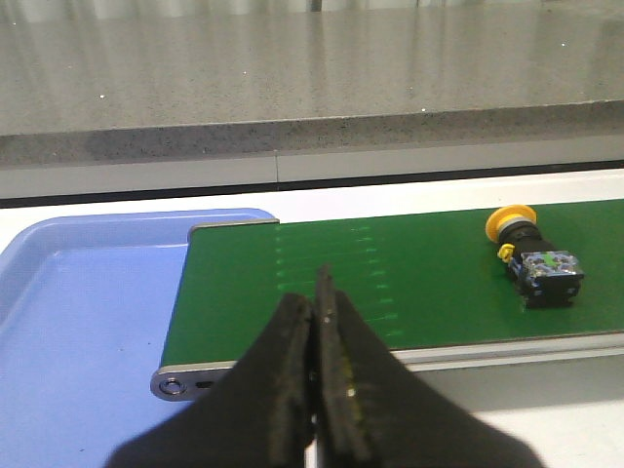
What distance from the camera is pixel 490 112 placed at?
561 millimetres

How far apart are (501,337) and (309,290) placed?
0.431 ft

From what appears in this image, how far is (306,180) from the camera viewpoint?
0.601 meters

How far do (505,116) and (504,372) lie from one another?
1.041 feet

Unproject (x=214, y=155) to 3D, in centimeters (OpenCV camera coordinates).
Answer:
(-11.7, -6.7, 56.5)

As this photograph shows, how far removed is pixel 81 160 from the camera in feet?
1.819

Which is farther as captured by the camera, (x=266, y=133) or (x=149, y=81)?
(x=149, y=81)

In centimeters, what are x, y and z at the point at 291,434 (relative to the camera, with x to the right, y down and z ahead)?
(-0.3, 3.2, 7.0)

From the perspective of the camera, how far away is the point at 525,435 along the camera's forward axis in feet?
1.069

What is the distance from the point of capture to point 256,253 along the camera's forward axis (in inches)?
15.19

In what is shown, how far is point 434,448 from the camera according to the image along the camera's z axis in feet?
0.198

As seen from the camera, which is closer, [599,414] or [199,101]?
[599,414]

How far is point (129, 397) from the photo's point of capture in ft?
1.150

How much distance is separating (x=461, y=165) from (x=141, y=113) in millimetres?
398

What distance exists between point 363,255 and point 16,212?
1.419 feet

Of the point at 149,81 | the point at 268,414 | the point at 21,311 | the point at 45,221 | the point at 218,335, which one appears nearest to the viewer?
the point at 268,414

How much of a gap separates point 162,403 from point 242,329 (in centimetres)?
8.9

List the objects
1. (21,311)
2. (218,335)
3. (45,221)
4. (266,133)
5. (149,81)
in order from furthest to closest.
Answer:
(149,81)
(266,133)
(45,221)
(21,311)
(218,335)

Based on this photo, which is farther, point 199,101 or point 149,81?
point 149,81

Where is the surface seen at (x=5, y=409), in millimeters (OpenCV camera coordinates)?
(-220, 141, 344)

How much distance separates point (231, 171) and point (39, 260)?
223 mm

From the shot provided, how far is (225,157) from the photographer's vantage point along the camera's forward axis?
1.869 ft

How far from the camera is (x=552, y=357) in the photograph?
311mm
